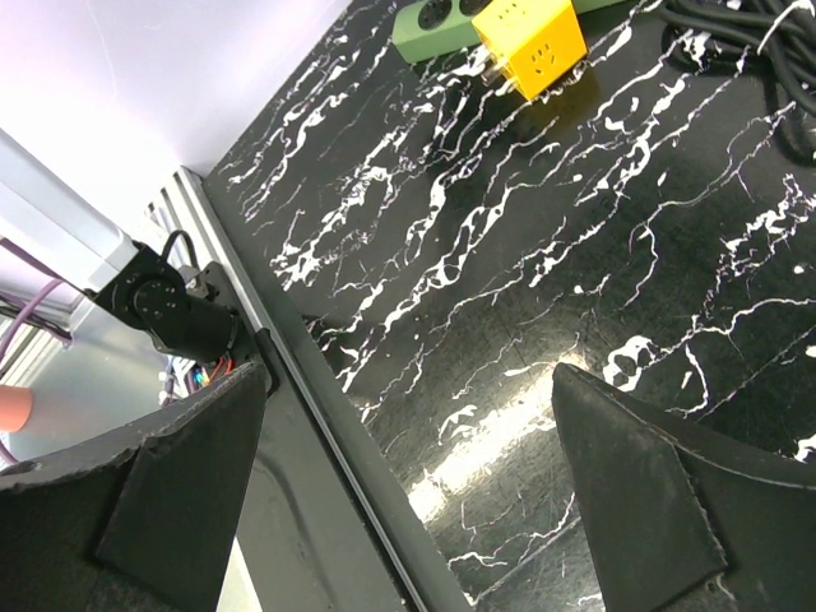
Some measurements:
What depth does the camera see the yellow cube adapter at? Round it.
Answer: 37 cm
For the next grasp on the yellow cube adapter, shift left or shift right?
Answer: right
